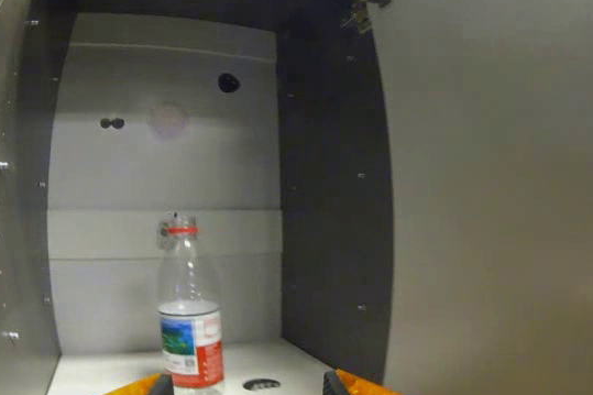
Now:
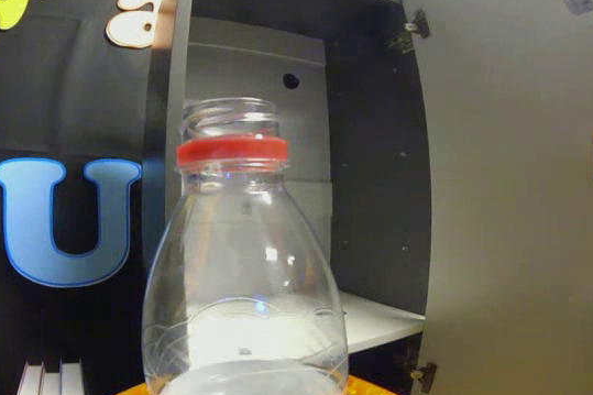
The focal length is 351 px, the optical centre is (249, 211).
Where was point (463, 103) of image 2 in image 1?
[441, 95]
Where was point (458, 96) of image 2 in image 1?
[432, 83]
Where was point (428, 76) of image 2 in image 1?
[389, 58]
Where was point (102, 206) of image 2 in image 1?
hidden
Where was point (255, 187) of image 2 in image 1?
moved
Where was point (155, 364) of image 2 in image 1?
moved
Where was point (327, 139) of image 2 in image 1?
[273, 152]
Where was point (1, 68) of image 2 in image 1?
out of view
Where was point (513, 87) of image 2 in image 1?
[520, 63]
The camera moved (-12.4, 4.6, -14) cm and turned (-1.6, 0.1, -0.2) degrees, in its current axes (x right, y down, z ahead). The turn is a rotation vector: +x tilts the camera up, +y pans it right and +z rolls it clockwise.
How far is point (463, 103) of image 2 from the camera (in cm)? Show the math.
Match in image 1: (441, 95)
Lens distortion: too large to triangulate
Depth ≈ 38.6 cm
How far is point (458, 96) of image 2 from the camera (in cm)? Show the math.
Match in image 1: (432, 83)
Lens distortion: too large to triangulate
Depth ≈ 39.1 cm
